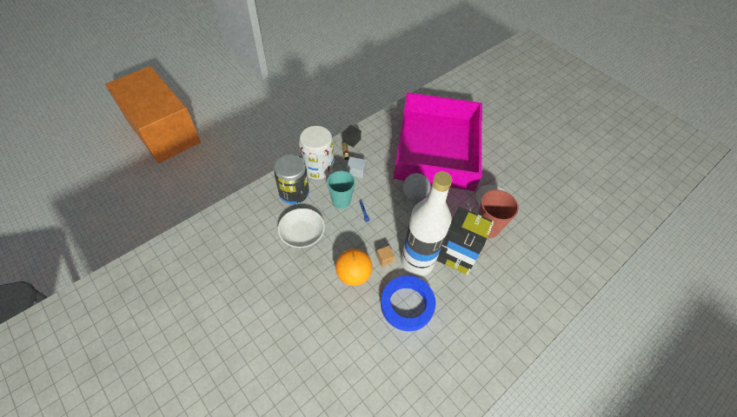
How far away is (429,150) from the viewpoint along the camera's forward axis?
1.134 m

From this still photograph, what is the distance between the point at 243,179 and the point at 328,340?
57.52 inches

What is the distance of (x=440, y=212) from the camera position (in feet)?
2.461

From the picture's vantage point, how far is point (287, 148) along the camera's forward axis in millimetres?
2260

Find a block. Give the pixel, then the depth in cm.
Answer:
[356,167], 105.5 cm

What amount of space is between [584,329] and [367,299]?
130.2 cm

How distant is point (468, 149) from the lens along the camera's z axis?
114.2cm

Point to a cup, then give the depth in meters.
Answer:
(498, 208), 0.985 meters

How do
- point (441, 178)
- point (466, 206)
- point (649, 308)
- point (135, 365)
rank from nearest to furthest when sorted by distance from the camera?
1. point (441, 178)
2. point (135, 365)
3. point (466, 206)
4. point (649, 308)

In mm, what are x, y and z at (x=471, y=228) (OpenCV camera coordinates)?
(207, 39, 844)

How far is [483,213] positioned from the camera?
0.924 meters

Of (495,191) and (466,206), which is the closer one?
(495,191)

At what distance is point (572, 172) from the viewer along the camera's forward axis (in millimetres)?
1117

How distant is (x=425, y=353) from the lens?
83.4 centimetres

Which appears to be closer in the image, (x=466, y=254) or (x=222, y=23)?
(x=466, y=254)

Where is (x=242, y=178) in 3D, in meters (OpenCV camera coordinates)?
(-0.642, -0.152, 2.132)

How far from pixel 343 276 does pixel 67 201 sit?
5.933 feet

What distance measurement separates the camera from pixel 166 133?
6.784 ft

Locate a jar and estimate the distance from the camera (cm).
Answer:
(317, 151), 97.8 cm

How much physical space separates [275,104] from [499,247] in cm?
182.8
